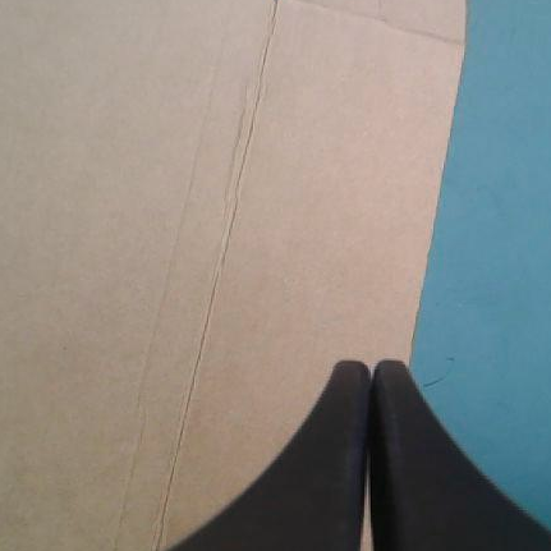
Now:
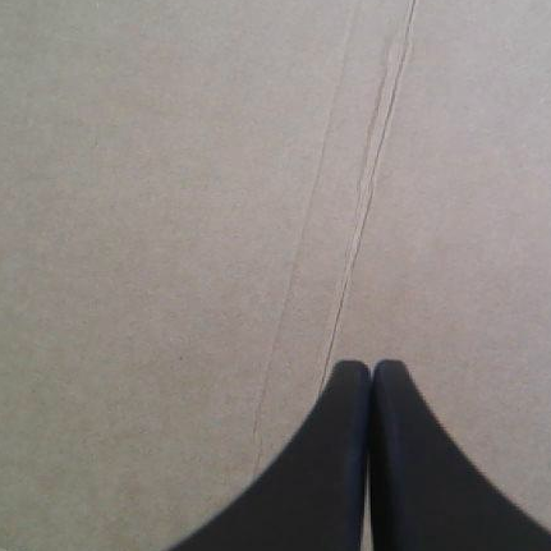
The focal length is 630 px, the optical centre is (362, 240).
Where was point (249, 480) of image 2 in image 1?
[134, 448]
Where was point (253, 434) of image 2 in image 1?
[137, 408]
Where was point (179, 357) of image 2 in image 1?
[64, 347]
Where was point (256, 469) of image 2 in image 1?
[140, 439]
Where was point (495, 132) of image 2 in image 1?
[331, 155]
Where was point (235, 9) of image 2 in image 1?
[112, 48]
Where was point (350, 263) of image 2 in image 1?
[220, 259]
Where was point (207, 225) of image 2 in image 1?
[89, 230]
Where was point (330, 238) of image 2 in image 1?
[202, 239]
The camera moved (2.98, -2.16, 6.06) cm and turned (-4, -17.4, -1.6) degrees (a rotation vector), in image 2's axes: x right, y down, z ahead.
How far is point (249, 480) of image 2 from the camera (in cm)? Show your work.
Same point in image 1: (134, 448)
Lens distortion: small
Without the rotation = (134, 448) rotated by (4, 17.4, 1.6) degrees = (332, 386)
Shift in y = 386 − 480 = -94 px
Pixels from centre = 386 − 240 = 146 px
Depth = (focal length × move down − pixels from centre × move ahead) / shift = (630 × (-2.16) − 146 × 6.06) / (-94) = (-1360.8 − 884.76) / (-94) = -2245.56 / (-94) = 23.9 cm
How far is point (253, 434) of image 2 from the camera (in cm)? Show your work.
Same point in image 1: (137, 408)
Lens distortion: small
Without the rotation = (137, 408) rotated by (4, 17.4, 1.6) degrees = (335, 350)
Shift in y = 350 − 434 = -84 px
Pixels from centre = 350 − 240 = 110 px
Depth = (focal length × move down − pixels from centre × move ahead) / shift = (630 × (-2.16) − 110 × 6.06) / (-84) = (-1360.8 − 666.6) / (-84) = -2027.4 / (-84) = 24.1 cm
